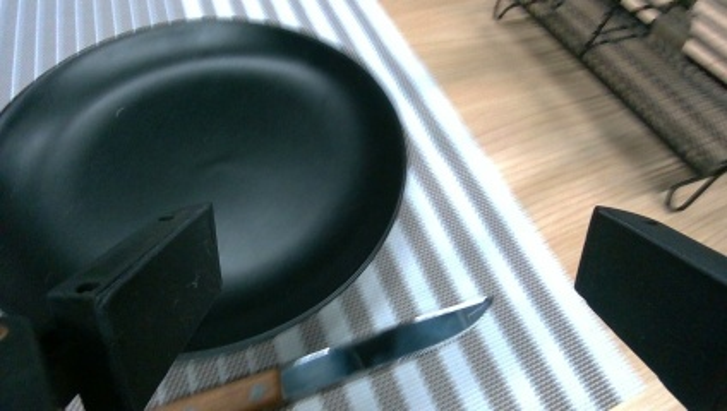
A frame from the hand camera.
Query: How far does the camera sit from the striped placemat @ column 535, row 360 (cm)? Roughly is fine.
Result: 17 cm
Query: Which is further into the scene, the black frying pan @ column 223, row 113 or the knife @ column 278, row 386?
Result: the black frying pan
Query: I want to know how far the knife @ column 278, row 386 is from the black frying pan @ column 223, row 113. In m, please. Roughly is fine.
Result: 0.16 m
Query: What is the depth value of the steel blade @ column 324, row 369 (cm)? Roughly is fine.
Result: 16 cm
